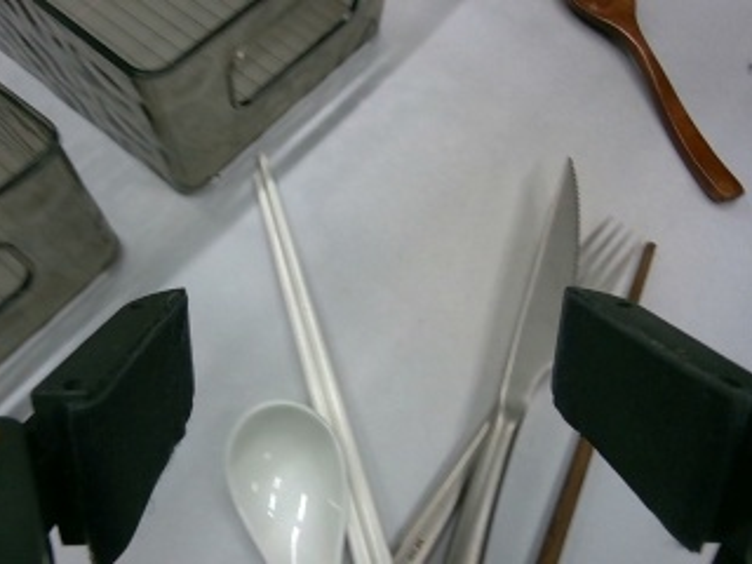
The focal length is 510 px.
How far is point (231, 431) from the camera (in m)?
0.201
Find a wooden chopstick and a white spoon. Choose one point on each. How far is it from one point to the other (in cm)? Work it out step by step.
Wooden chopstick: at (555, 534), depth: about 19.4 cm
White spoon: at (287, 478), depth: about 19.5 cm
Gap across the image: about 10.5 cm
Depth gap = 19.5 - 19.4 = 0.1 cm
Total distance = sqrt(gap across the image^2 + depth gap^2) = sqrt(10.5^2 + 0.1^2) = 10.5 cm
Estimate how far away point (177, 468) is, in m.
0.195
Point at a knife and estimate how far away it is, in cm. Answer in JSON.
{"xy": [553, 269], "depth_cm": 21.8}
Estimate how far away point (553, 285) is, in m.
0.216
